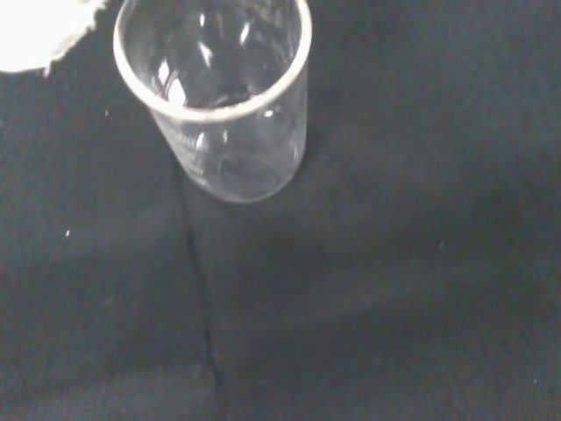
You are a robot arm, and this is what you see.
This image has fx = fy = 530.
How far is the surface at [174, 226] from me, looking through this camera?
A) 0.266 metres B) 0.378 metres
A
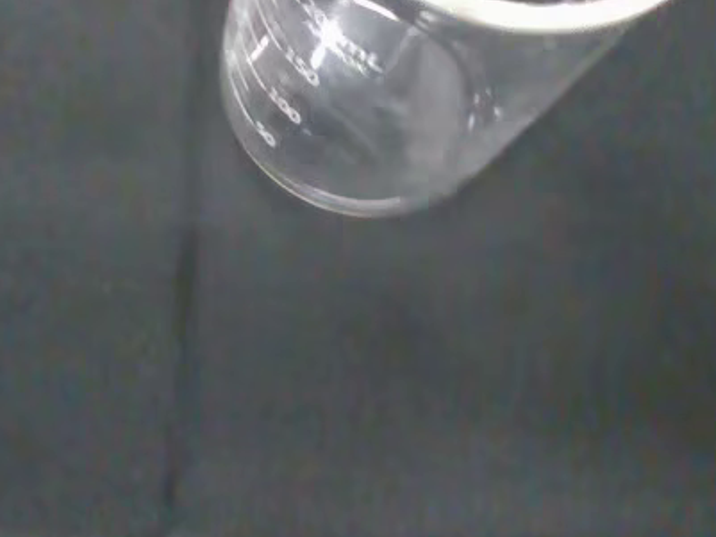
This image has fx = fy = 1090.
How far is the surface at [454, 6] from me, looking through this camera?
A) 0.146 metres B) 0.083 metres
A
